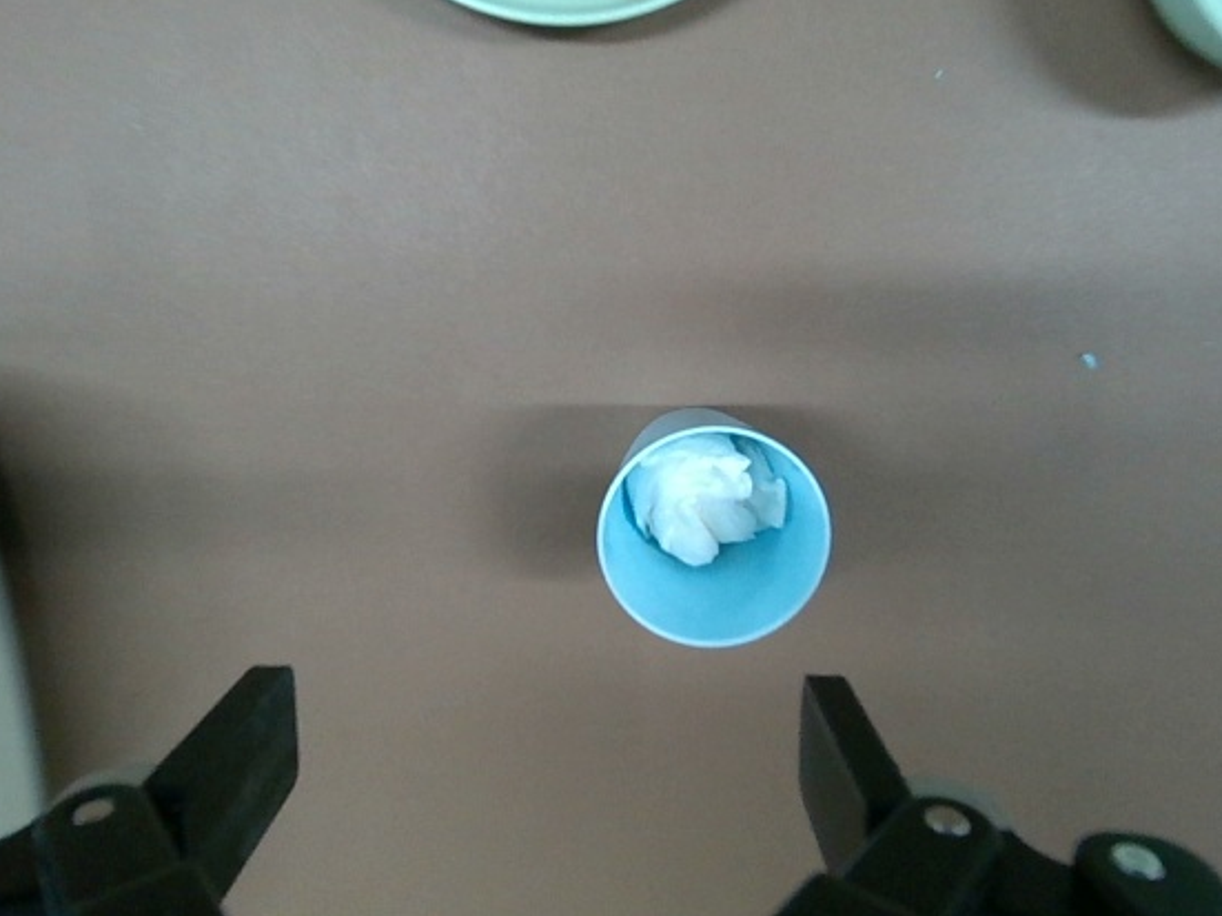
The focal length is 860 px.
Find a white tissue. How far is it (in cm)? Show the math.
Location: (701, 495)
Edges: (639, 528), (768, 463)
Span in pixels = √((768 − 639)² + (528 − 463)²) = 144 px
Real span ≈ 5.6 cm
Distance = focal length × real span ÷ span in pixels = 860 × 5.6 ÷ 144 = 33.4 cm
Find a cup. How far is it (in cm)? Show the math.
Location: (726, 602)
Edges: (611, 484), (817, 587)
Span in pixels = √((817 − 611)² + (587 − 484)²) = 230 px
Real span ≈ 8.9 cm
Distance = focal length × real span ÷ span in pixels = 860 × 8.9 ÷ 230 = 33.3 cm
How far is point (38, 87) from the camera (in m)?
0.340
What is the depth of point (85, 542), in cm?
37.5
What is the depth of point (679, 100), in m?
0.338
